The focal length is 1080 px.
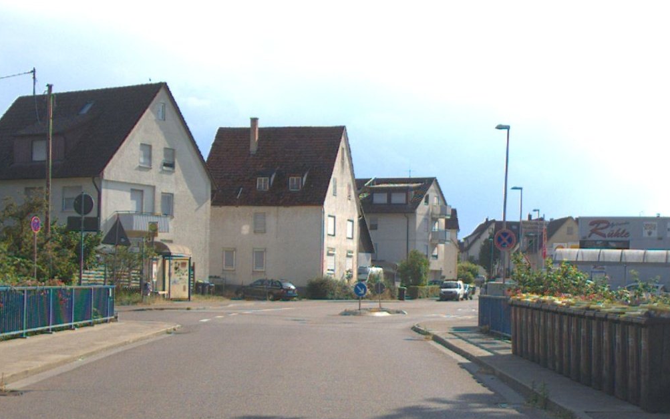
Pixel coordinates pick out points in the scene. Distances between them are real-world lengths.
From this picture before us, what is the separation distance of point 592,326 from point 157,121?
173ft

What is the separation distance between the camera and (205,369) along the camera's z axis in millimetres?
17010

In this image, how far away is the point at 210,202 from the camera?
226 feet

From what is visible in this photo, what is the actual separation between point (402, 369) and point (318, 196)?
62.2 meters

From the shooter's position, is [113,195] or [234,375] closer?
[234,375]

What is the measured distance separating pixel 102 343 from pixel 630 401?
12.7 m

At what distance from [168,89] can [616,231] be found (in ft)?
91.4

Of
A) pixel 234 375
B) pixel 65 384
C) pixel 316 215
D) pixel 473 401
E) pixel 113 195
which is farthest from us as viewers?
pixel 316 215

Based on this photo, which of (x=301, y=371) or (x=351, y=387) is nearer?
(x=351, y=387)

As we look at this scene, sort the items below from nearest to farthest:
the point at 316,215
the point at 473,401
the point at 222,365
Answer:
1. the point at 473,401
2. the point at 222,365
3. the point at 316,215

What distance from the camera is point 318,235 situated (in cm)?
7988

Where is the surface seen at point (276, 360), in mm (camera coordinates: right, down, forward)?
(-995, 2475, 18517)

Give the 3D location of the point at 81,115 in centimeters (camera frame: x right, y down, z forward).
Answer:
(-1531, -539, 6658)

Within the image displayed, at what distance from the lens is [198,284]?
66.7m

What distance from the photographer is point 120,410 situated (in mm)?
12088

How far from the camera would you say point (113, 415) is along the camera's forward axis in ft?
38.5

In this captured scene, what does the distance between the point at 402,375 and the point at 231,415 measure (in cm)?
566

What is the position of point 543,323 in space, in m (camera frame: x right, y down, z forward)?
(3.51, 1.83, 17.95)

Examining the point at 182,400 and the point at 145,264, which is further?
the point at 145,264

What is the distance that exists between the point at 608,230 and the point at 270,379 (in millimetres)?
41695

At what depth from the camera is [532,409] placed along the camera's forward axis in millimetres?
13307

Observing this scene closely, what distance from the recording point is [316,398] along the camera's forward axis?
13.4 meters

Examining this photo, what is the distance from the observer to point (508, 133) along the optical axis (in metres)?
47.4
